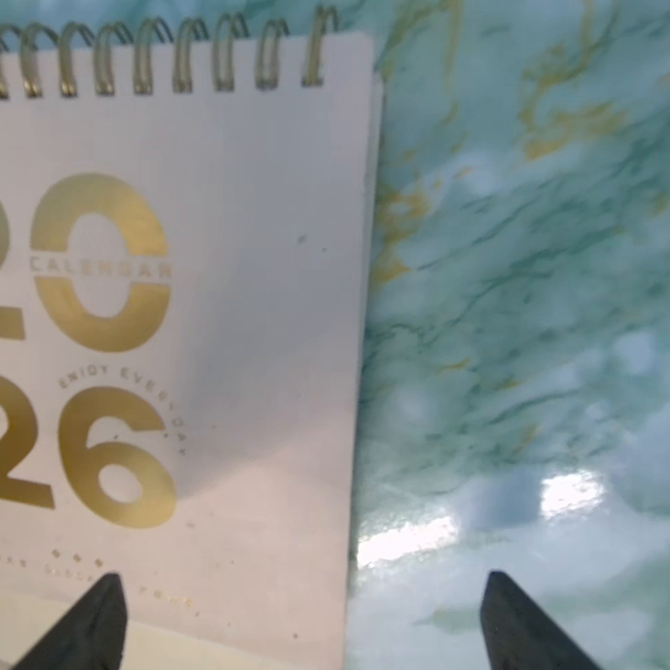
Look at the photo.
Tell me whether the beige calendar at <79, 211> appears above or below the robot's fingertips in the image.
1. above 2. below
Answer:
1. above
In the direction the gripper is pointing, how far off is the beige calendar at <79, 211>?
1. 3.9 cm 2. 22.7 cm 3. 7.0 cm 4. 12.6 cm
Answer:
1. 3.9 cm
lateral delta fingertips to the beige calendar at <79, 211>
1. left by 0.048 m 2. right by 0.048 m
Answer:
1. left by 0.048 m
